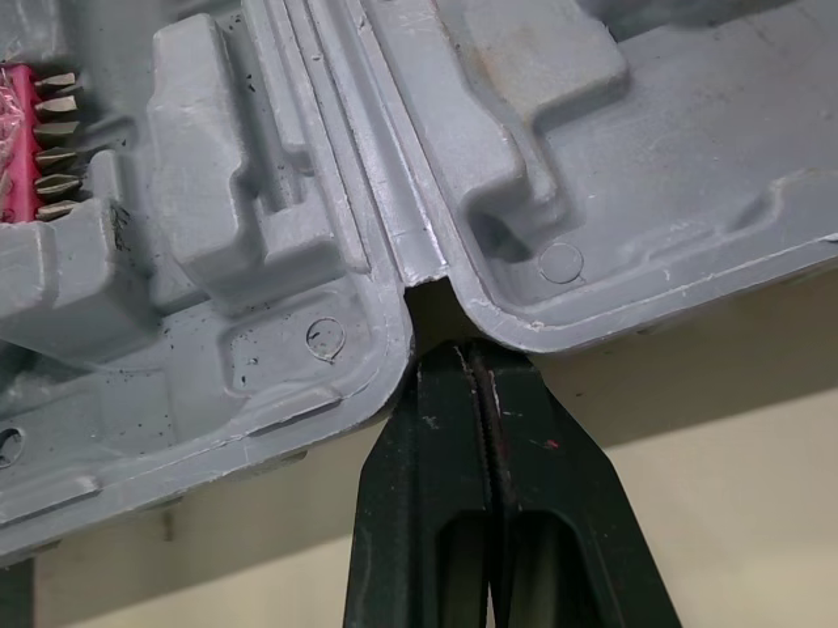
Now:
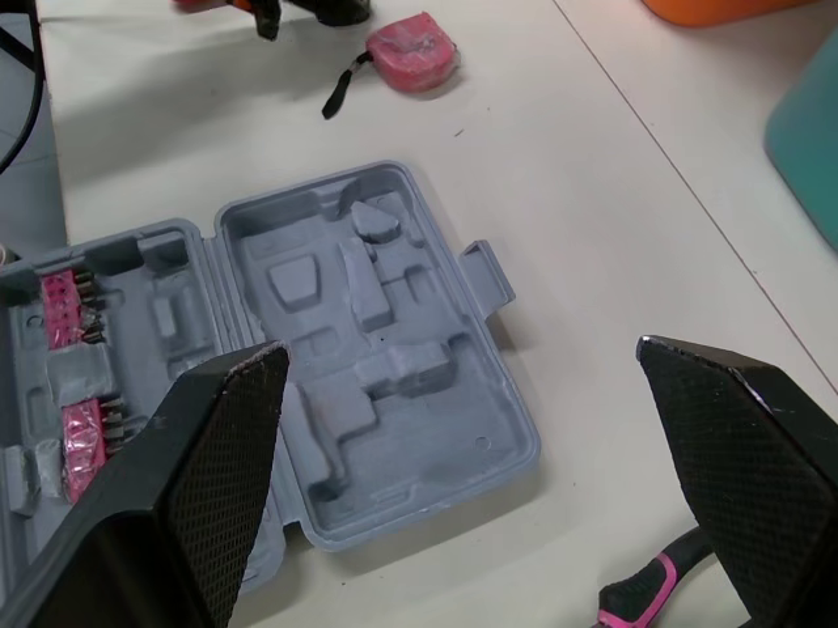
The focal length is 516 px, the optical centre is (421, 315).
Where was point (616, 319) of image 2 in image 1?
out of view
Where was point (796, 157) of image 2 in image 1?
out of view
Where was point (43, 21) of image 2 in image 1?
out of view
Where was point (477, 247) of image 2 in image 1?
out of view
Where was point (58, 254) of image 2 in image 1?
out of view
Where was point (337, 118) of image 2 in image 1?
out of view
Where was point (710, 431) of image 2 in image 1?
on the gripper
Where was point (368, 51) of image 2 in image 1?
out of view
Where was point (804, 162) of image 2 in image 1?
out of view
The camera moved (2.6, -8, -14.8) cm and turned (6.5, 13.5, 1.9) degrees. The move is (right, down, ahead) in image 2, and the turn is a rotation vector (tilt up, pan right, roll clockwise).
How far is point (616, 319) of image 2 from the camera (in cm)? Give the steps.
Match in image 1: out of view, so can't triangulate
Depth ≈ 31.0 cm
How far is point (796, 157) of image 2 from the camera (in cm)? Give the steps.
Match in image 1: out of view, so can't triangulate
Depth ≈ 34.8 cm
